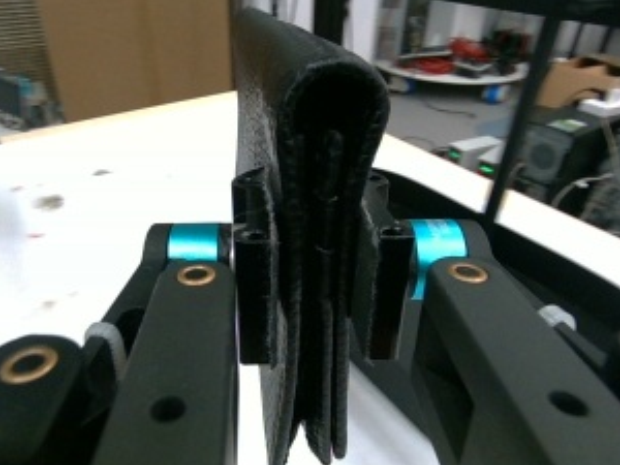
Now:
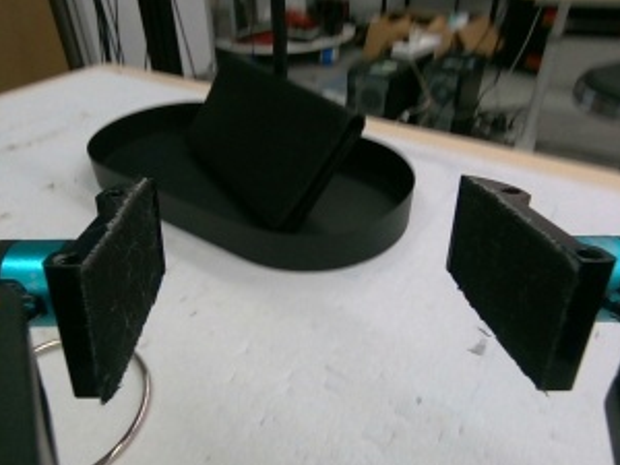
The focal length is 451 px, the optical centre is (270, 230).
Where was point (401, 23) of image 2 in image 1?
[595, 72]
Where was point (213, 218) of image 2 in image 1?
[394, 368]
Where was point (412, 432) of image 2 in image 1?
out of view
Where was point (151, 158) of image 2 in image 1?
hidden
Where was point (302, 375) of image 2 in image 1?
out of view
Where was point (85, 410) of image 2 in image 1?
out of view
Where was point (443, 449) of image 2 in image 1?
out of view
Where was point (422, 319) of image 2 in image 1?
out of view
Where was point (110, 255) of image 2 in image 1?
on the gripper
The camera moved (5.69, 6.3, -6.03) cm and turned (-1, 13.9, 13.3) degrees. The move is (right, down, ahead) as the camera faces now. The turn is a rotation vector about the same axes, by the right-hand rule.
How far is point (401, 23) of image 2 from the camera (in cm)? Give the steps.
Same point in image 1: (595, 72)
Lens distortion: small
Without the rotation = (595, 72) rotated by (1, -13.9, -13.3) degrees = (415, 31)
Parallax in x = 415 - 401 = 14 px
Pixels from centre = 415 - 270 = 145 px
Depth = (focal length * move right - pixels from centre * move ahead) / parallax = (451 * 5.69 - 145 * (-6.03)) / 14 = (2566.19 - (-874.35)) / 14 = 3440.54 / 14 = 245.8 cm
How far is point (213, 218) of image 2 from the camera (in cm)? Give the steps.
Same point in image 1: (394, 368)
Lens distortion: small
Without the rotation = (394, 368) rotated by (1, -13.9, -13.3) degrees = (308, 335)
Parallax in y = 335 - 218 = 117 px
Pixels from centre = 335 - 230 = 105 px
Depth = (focal length * move down - pixels from centre * move ahead) / parallax = (451 * 6.3 - 105 * (-6.03)) / 117 = (2841.3 - (-633.15)) / 117 = 3474.45 / 117 = 29.7 cm
